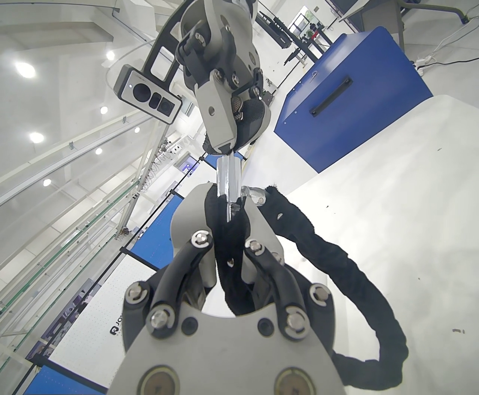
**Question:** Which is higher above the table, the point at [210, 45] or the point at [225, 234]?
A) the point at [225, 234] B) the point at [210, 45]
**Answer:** B) the point at [210, 45]

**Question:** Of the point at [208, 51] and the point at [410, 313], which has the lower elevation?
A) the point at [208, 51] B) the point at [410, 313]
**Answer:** B) the point at [410, 313]

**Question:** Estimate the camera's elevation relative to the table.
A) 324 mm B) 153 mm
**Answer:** A) 324 mm

